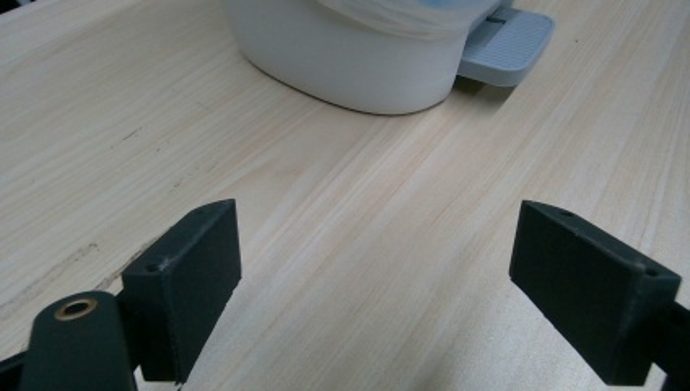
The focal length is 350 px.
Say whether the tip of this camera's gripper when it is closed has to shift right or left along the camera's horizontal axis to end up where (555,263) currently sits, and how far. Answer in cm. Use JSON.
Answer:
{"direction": "right", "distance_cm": 4.1}

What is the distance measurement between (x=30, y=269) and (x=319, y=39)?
7.07 inches

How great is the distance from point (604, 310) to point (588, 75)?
0.708 ft

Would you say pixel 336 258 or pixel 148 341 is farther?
pixel 336 258

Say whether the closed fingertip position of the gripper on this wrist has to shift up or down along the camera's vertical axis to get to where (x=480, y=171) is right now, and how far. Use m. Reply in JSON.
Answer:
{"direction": "up", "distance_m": 0.020}

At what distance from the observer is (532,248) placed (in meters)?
0.092

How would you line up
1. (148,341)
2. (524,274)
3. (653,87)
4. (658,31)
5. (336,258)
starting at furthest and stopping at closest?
(658,31), (653,87), (336,258), (524,274), (148,341)

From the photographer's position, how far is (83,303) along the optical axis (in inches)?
2.48

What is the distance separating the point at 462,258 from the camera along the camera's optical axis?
0.158 metres

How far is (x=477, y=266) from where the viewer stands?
0.156 meters

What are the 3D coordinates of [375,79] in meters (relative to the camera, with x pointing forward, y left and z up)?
(0.190, -0.016, 0.063)

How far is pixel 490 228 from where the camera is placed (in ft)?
0.546

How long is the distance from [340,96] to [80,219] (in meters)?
0.155

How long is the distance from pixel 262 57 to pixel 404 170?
0.398ft

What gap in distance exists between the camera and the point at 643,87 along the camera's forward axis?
0.720 ft

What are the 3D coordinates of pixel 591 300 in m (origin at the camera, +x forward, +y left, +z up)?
(0.074, -0.052, -0.022)

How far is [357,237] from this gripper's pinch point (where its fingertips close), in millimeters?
56

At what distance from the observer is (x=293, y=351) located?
13.9 cm

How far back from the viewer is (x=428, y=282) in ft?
0.500

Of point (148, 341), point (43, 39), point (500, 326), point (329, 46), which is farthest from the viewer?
point (43, 39)

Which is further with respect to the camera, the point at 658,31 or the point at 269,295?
the point at 658,31

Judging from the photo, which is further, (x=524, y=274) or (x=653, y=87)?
(x=653, y=87)

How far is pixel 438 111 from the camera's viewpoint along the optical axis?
216 mm

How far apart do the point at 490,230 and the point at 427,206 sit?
0.031 m

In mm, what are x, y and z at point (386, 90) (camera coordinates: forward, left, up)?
(195, -23, 58)

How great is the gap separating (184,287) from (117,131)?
196mm

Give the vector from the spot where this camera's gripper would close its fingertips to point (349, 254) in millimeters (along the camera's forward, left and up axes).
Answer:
(49, 8, -20)
